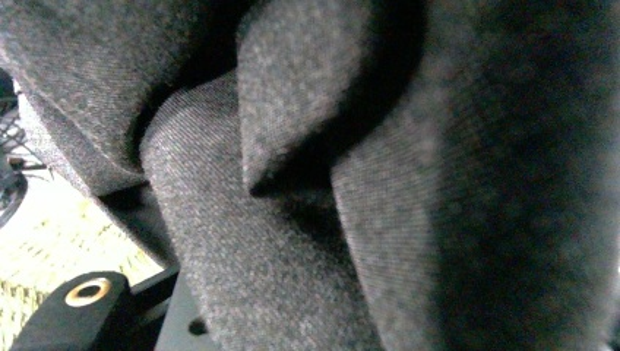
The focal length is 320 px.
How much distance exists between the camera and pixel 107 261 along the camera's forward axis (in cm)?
33.3

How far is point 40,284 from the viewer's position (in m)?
0.29
